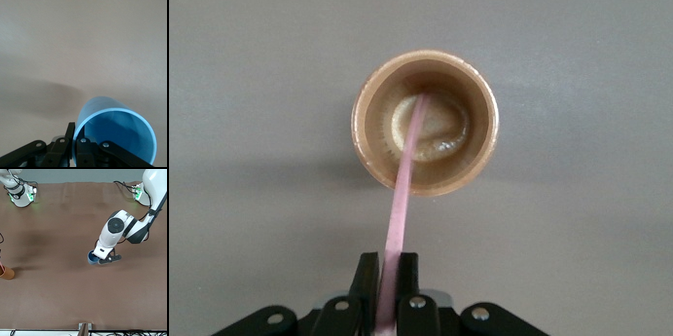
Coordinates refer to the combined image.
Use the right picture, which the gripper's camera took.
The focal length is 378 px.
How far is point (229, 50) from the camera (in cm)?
34.0
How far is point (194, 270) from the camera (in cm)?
34.8
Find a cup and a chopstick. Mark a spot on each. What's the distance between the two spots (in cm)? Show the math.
Cup: at (425, 57), depth ≈ 21.2 cm
Chopstick: at (402, 184), depth ≈ 19.9 cm
Difference across the image ≈ 7.1 cm
Depth difference = 21.2 − 19.9 = 1.3 cm
Distance = √(difference across the image² + depth difference²) = √(7.1² + 1.3²) = 7.2 cm
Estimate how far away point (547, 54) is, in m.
0.325
